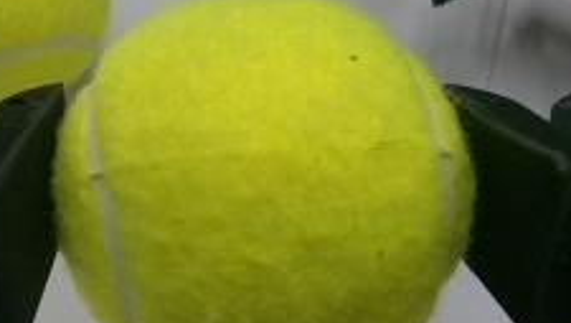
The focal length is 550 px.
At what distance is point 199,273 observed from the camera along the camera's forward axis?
0.076 m

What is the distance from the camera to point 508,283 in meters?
0.095

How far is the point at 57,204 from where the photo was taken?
0.090 meters

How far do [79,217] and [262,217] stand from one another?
30 mm

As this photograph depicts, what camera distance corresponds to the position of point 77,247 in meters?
0.085

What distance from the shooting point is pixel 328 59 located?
0.082 m

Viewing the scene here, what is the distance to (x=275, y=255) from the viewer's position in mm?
76

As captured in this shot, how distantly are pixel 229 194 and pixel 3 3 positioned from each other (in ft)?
0.361

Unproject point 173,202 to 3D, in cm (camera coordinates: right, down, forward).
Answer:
(-1.6, 0.6, 7.6)

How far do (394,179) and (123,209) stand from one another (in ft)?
0.128

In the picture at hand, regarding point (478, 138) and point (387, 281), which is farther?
point (478, 138)

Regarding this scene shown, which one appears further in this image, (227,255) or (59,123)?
(59,123)

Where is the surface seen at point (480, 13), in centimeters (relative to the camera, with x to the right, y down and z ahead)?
(10.0, -7.7, 30.3)

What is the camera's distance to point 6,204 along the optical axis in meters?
0.076

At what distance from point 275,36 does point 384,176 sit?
0.026 meters

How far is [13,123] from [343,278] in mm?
59

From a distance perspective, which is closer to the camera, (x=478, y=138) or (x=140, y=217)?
(x=140, y=217)

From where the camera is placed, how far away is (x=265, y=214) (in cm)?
7.5

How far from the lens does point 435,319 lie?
191 mm

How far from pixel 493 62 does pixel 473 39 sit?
0.016 m

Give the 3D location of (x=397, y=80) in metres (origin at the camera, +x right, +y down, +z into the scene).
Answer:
(0.016, -0.012, 0.086)
